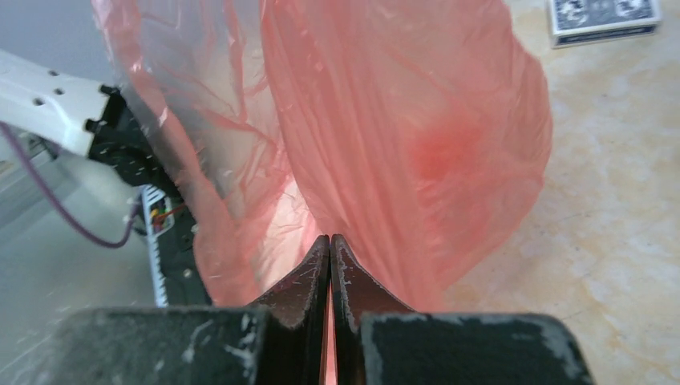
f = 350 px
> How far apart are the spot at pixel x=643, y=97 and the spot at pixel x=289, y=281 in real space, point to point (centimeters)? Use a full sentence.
The spot at pixel x=643, y=97 and the spot at pixel x=289, y=281 sit about 39.1 cm from each other.
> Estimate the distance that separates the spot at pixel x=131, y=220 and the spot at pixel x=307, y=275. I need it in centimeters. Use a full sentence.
The segment joining the spot at pixel x=131, y=220 and the spot at pixel x=307, y=275 has a length of 48.1 cm.
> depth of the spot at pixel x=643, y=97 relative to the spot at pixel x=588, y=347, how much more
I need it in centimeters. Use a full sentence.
Subtracting the depth of the spot at pixel x=588, y=347 from that of the spot at pixel x=643, y=97 gives 6.2 cm.
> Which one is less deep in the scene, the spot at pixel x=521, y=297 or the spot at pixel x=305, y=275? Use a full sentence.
Between the spot at pixel x=521, y=297 and the spot at pixel x=305, y=275, the one more in the foreground is the spot at pixel x=305, y=275.
